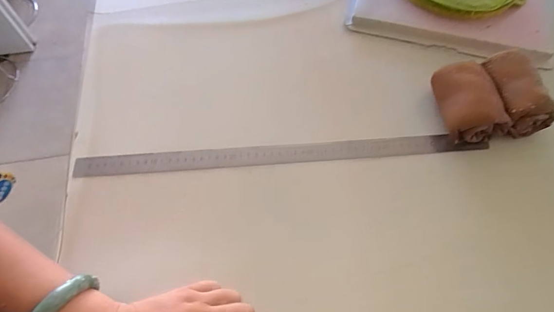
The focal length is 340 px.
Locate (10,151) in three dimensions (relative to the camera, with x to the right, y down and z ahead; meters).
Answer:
(-1.236, -0.019, 1.586)

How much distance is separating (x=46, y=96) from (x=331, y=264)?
1802mm

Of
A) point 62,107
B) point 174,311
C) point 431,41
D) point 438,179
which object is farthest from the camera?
point 62,107

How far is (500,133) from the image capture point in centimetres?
43.7

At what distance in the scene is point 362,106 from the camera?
61.6 centimetres

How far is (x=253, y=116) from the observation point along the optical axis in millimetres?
655

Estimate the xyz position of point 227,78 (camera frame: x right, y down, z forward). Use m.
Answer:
(-0.090, -0.140, 0.619)

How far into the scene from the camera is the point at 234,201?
0.432 meters

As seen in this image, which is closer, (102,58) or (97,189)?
(97,189)

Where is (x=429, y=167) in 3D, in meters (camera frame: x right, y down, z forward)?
(0.197, 0.015, 0.441)

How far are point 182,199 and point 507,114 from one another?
1.379ft

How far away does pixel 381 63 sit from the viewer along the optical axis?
56.4cm

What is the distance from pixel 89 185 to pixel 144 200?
70mm

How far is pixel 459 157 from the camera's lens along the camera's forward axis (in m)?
0.447

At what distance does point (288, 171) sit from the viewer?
1.429 feet

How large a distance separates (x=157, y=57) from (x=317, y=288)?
1.497 feet

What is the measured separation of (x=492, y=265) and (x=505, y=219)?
0.214 ft

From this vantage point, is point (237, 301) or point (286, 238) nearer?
point (237, 301)

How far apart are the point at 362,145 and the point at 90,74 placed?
45.6 cm

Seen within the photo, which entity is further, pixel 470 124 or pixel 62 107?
pixel 62 107

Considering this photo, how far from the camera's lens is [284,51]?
1.877 feet

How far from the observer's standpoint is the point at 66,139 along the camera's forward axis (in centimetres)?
169.8

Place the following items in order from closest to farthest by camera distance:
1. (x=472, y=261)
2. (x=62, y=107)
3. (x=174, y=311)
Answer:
(x=174, y=311)
(x=472, y=261)
(x=62, y=107)
